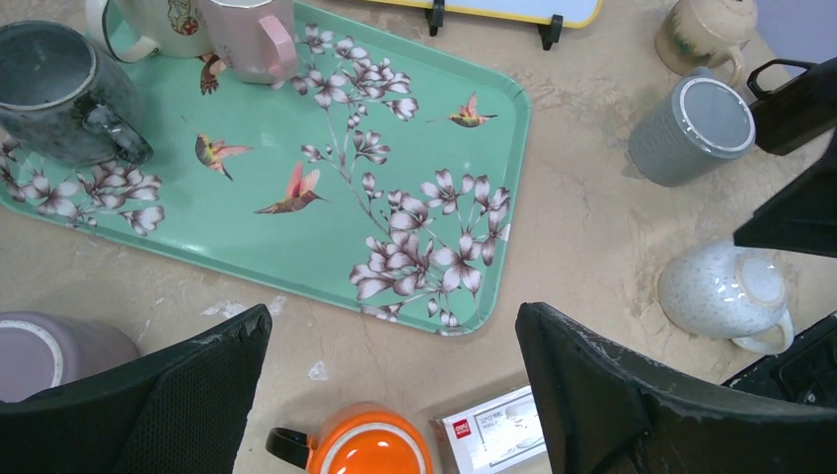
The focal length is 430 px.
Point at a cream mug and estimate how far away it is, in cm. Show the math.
Position in the image: (705, 32)
Edge pixels: (662, 24), (742, 43)
Size in the image = √((742 − 662)² + (43 − 24)²) = 82 px
Actual size ≈ 9.7 cm
Distance = focal length × actual size ÷ size in the image = 430 × 9.7 ÷ 82 = 50.9 cm
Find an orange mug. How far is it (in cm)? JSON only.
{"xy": [370, 443], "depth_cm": 27.8}
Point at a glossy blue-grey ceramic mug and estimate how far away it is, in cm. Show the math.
Position in the image: (71, 103)
Edge pixels: (76, 32), (76, 164)
Size in the image = 164 − 32 = 132 px
Actual size ≈ 10.1 cm
Distance = focal length × actual size ÷ size in the image = 430 × 10.1 ÷ 132 = 32.9 cm
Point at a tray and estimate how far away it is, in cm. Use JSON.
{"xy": [376, 237], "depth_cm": 40.8}
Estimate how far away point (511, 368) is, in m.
0.40
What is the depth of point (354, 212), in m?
0.41
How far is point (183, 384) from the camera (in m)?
0.10
